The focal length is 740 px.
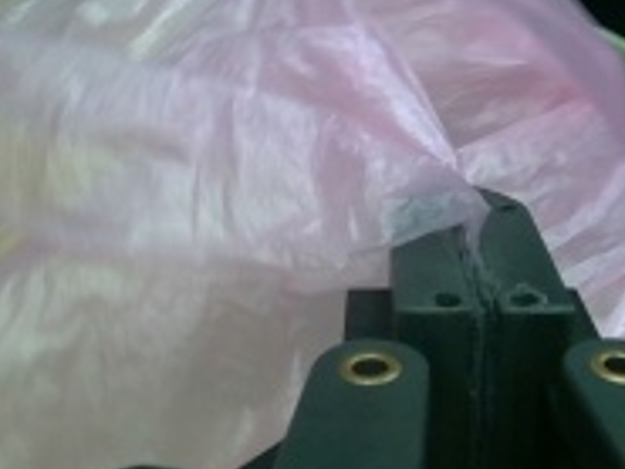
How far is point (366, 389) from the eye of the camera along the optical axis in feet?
0.231

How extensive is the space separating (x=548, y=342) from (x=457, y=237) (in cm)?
3.0

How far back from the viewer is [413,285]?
88mm

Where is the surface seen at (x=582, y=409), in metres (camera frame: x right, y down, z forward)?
(0.025, 0.016, 0.066)

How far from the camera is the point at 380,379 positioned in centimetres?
7.2

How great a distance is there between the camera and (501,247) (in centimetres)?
9.3

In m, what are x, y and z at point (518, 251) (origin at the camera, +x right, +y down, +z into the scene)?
(0.026, 0.002, 0.092)

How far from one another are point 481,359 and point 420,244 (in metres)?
0.025

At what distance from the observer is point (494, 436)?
0.081m

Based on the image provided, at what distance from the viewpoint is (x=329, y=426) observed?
6.5 cm

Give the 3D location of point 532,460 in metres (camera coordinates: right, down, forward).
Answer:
(0.024, 0.025, 0.081)

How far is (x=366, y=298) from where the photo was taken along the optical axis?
0.095 m

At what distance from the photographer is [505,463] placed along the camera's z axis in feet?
0.267

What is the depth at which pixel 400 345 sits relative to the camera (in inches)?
3.03
